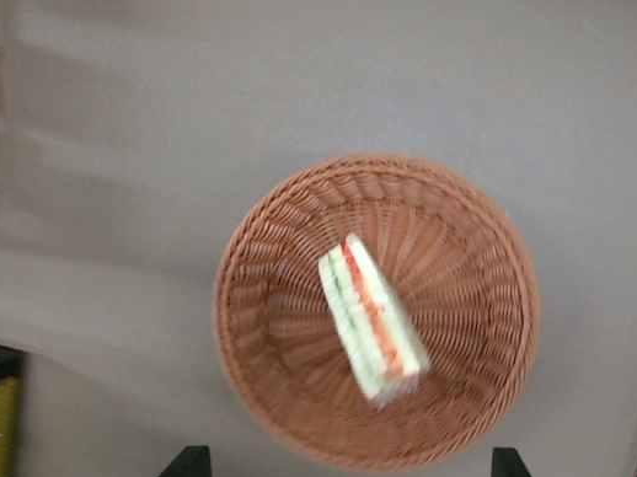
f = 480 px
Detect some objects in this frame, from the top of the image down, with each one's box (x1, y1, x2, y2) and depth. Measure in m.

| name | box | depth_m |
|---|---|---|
| brown wicker basket | [214, 155, 540, 472] | 0.458 |
| wrapped sandwich | [318, 235, 430, 408] | 0.365 |

